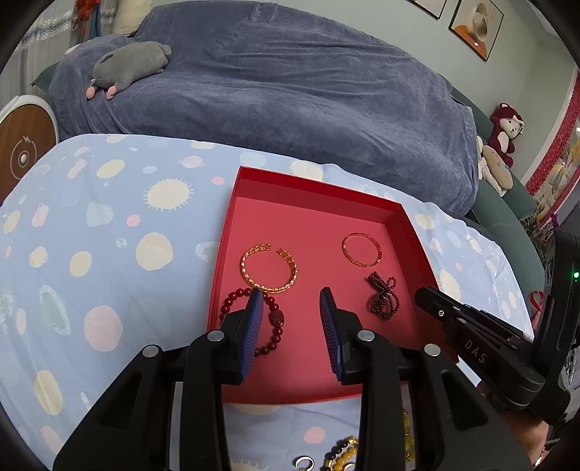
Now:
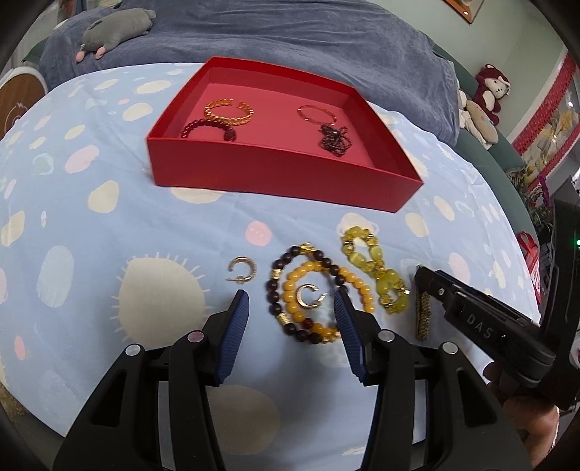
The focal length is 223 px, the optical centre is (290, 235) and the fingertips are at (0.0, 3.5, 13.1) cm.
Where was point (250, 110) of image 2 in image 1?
[293, 266]
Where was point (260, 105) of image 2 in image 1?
[299, 238]
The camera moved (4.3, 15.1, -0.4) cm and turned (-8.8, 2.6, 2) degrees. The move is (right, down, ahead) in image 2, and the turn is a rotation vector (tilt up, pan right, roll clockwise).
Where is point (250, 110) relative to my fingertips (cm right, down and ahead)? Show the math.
In image 1: (293, 266)
Lens distortion: too large to triangulate
Depth by eye ≈ 24.4 cm
Right of the camera ≈ -5.0 cm
Down from the camera ≈ -15.6 cm
From the fingertips = (right, down, depth) - fingertips = (-5.0, -15.6, 24.4) - (0.0, 3.5, 13.1) = (-5.0, -19.1, 11.3) cm
Between the fingers? no
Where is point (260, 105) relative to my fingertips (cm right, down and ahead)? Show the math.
In image 1: (299, 238)
Lens distortion: too large to triangulate
Depth by eye ≈ 27.1 cm
Right of the camera ≈ -4.1 cm
Down from the camera ≈ -18.1 cm
From the fingertips = (right, down, depth) - fingertips = (-4.1, -18.1, 27.1) - (0.0, 3.5, 13.1) = (-4.1, -21.6, 14.0) cm
Between the fingers? no
